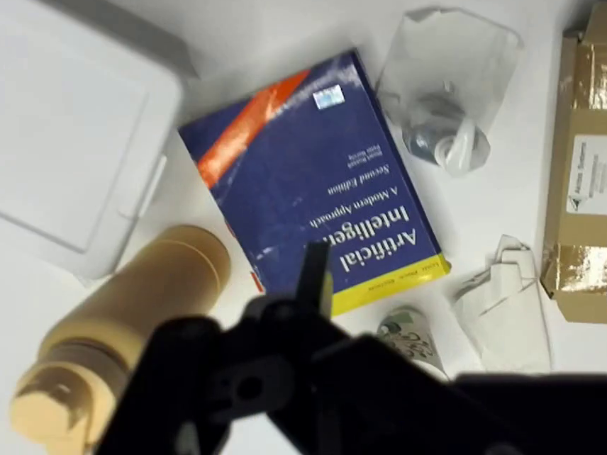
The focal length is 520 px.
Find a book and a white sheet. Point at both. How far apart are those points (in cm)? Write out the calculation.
Book: pixel (312, 156), depth ≈ 49.4 cm
White sheet: pixel (508, 321), depth ≈ 59.2 cm
Gap across the image ≈ 27.8 cm
Depth gap = 59.2 - 49.4 = 9.8 cm
Distance = sqrt(gap across the image^2 + depth gap^2) = sqrt(27.8^2 + 9.8^2) = 29.5 cm
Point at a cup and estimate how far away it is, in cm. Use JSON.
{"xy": [408, 334], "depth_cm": 53.2}
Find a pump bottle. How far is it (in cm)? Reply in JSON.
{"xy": [427, 136], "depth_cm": 47.2}
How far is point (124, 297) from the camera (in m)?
0.43
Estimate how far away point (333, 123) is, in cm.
48.4
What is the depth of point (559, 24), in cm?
49.6
